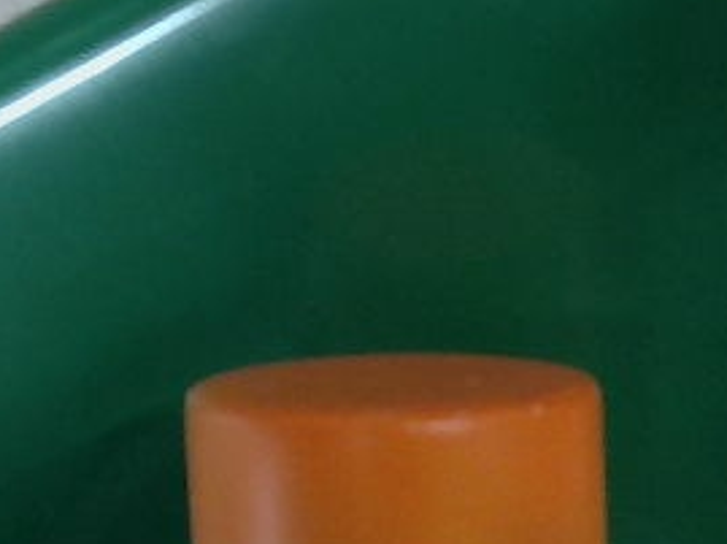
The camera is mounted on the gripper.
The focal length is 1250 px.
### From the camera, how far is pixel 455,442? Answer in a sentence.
Looking through the camera, pixel 455,442 is about 12.9 centimeters away.

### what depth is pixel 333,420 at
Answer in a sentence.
Pixel 333,420 has a depth from the camera of 13.0 centimeters.

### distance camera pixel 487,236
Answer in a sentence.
The camera is separated from pixel 487,236 by 17.3 centimeters.

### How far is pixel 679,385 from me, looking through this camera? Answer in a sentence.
The camera sees pixel 679,385 at a depth of 17.6 centimeters.

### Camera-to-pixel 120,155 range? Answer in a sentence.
The photo places pixel 120,155 at a depth of 17.6 centimeters.

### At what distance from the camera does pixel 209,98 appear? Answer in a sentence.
Looking through the camera, pixel 209,98 is about 17.2 centimeters away.

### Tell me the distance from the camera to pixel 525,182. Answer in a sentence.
Relative to the camera, pixel 525,182 sits at a depth of 16.9 centimeters.

